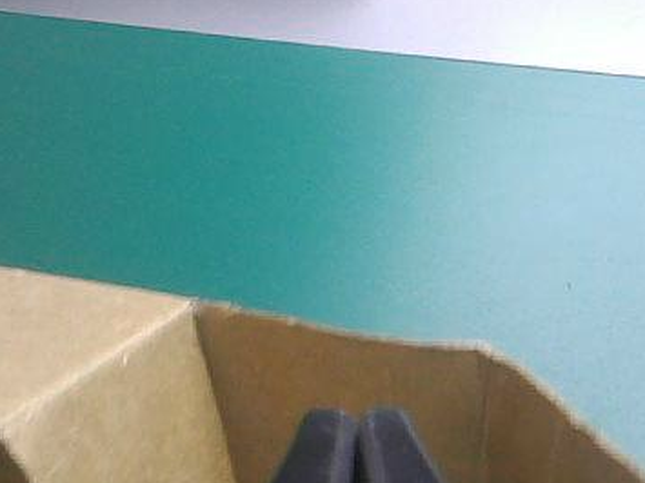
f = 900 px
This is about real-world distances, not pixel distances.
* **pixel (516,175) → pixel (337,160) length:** 12.9 centimeters
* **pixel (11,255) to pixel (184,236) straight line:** 11.8 centimeters
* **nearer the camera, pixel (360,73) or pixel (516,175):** pixel (516,175)
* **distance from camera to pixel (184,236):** 61.4 centimeters
